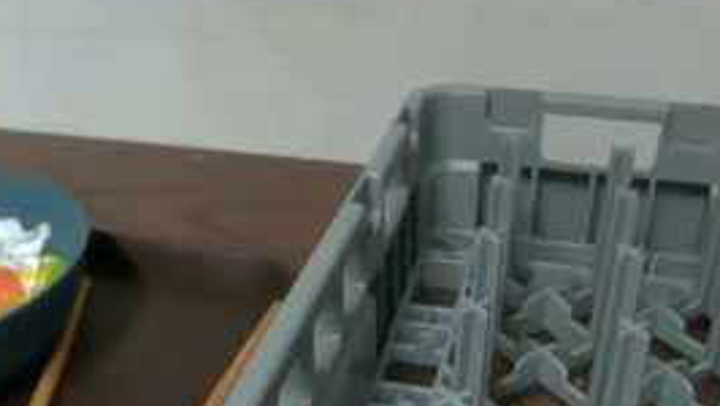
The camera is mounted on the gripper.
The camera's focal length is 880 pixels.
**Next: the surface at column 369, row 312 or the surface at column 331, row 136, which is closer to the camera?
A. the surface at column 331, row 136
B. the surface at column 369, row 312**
B. the surface at column 369, row 312

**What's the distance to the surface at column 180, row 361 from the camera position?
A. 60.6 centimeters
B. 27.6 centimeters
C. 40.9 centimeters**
C. 40.9 centimeters

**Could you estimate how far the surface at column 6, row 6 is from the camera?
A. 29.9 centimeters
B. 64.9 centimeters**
B. 64.9 centimeters

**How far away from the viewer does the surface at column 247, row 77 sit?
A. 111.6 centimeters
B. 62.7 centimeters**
B. 62.7 centimeters

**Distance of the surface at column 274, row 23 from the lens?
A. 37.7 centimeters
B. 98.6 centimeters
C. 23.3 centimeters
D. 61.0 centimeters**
D. 61.0 centimeters

